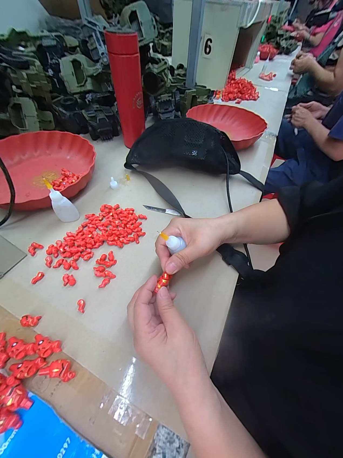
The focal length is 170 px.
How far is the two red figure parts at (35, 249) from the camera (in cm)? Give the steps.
Opposite edges: (30, 254), (42, 245)
Physical span: about 2.6 cm
Span in the image = sqrt((42 - 30)^2 + (254 - 245)^2) = 15 px
Distance = focal length * physical span / span in the image = 170 * 2.6 / 15 = 29.5 cm
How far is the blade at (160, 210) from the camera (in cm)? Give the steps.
Opposite edges: (143, 205), (181, 214)
Physical span: about 8.2 cm
Span in the image = sqrt((181 - 143)^2 + (214 - 205)^2) = 39 px
Distance = focal length * physical span / span in the image = 170 * 8.2 / 39 = 35.7 cm
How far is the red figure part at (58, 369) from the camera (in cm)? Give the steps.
Opposite edges: (40, 368), (74, 377)
Physical span: about 4.1 cm
Span in the image = sqrt((74 - 40)^2 + (377 - 368)^2) = 35 px
Distance = focal length * physical span / span in the image = 170 * 4.1 / 35 = 19.9 cm
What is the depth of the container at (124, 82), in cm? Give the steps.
Opposite edges: (108, 30), (129, 148)
Physical span: about 28.7 cm
Span in the image = sqrt((129 - 108)^2 + (148 - 30)^2) = 120 px
Distance = focal length * physical span / span in the image = 170 * 28.7 / 120 = 40.7 cm
